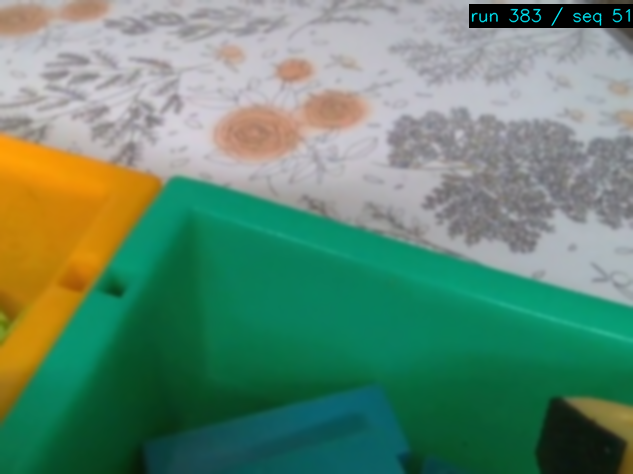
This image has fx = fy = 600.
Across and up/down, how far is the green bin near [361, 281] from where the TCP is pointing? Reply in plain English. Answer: Relative to where the gripper currently aims, the green bin near [361, 281] lies 2.5 cm to the right and 0.1 cm up.
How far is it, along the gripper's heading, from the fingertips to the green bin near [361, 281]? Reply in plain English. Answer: The along-axis distance from the fingertips to the green bin near [361, 281] works out to 4.1 cm.
